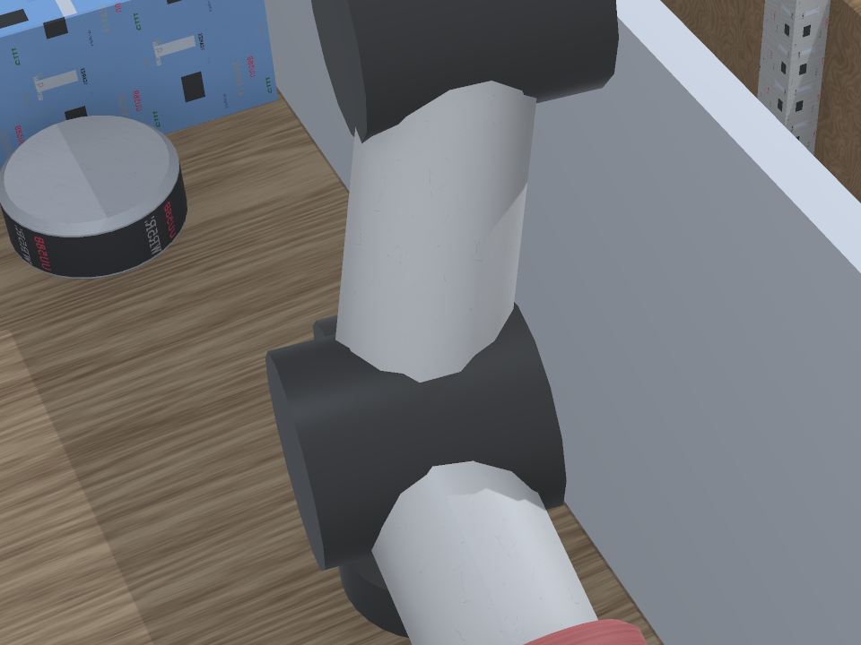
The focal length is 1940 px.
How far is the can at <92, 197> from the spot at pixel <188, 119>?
approximately 0.101 meters
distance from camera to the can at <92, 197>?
approximately 0.888 meters
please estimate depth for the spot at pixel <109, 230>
approximately 0.877 meters
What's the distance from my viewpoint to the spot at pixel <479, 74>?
approximately 0.471 meters
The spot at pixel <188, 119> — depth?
approximately 0.971 meters
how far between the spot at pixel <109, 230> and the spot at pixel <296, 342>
approximately 0.100 meters
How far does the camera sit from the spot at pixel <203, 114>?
approximately 0.973 meters
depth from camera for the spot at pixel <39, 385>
approximately 0.854 meters
